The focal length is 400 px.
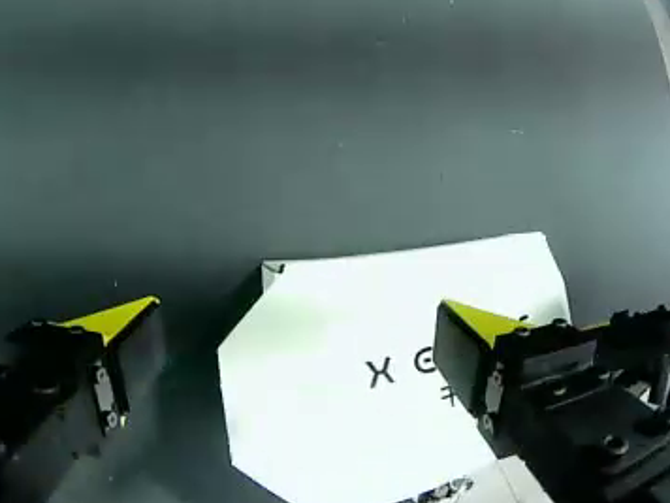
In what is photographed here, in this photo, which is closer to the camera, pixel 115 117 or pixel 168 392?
pixel 115 117

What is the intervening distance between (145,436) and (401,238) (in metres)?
0.22

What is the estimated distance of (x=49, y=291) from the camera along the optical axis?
198mm

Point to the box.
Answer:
(373,364)

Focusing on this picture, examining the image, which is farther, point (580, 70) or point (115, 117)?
point (580, 70)

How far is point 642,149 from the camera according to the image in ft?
1.28

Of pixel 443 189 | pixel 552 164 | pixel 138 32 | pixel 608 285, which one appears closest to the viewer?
pixel 138 32

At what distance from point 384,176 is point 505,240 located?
95mm

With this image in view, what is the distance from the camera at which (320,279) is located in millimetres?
206

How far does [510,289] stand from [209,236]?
0.657 feet

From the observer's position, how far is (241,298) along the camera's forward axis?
0.24m

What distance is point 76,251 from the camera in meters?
0.20

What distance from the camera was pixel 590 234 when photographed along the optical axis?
0.35 m

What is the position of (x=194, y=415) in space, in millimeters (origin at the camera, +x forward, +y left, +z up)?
(233, 86, -111)

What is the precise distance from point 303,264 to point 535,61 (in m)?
0.30

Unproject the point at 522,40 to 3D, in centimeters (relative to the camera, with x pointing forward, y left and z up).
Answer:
(30.9, -18.4, 18.8)

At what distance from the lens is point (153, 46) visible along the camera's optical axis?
0.681 feet

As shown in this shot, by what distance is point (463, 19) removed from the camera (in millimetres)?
285
